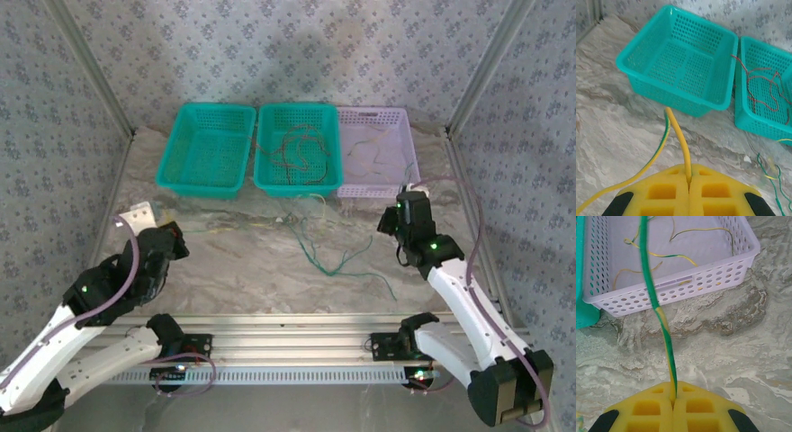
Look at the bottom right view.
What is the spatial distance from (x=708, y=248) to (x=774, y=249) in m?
0.117

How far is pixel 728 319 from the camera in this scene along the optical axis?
286 millimetres

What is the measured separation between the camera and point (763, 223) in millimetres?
353

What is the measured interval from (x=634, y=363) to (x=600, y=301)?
11.1 centimetres

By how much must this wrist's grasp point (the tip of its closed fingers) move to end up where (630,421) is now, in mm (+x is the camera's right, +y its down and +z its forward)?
(-12, -3, -36)

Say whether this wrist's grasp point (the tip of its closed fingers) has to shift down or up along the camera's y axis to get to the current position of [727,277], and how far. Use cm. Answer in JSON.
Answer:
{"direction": "up", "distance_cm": 10.4}

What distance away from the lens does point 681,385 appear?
86 millimetres

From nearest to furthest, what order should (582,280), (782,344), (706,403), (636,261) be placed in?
(706,403), (582,280), (782,344), (636,261)

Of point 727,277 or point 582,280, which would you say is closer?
point 582,280

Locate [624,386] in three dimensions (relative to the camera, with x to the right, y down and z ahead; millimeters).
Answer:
(-93, 98, 267)

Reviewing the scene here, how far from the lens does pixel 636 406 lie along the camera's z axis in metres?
0.068

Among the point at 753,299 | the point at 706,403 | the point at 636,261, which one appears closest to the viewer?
the point at 706,403

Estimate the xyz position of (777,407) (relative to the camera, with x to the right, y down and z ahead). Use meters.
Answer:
(0.118, 0.106, 0.230)

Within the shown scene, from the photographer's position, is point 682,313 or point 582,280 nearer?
point 582,280

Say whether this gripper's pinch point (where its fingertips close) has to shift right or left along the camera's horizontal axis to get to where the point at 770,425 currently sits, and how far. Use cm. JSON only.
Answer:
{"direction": "right", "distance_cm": 11.2}

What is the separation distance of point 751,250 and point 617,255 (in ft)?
0.915

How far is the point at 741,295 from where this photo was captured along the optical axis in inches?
11.77

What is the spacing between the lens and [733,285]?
29.8 centimetres

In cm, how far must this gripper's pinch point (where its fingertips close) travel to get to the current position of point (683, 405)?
2.6

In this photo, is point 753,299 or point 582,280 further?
point 753,299

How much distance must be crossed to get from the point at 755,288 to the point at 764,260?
0.061m

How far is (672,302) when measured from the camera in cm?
31.3

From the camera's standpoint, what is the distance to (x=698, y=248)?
13.72 inches

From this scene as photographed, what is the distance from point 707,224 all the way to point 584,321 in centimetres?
31.0

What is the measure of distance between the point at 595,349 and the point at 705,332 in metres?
0.193

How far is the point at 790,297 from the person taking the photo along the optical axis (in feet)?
0.938

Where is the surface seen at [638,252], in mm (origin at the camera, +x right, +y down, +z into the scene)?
(-98, -154, 369)
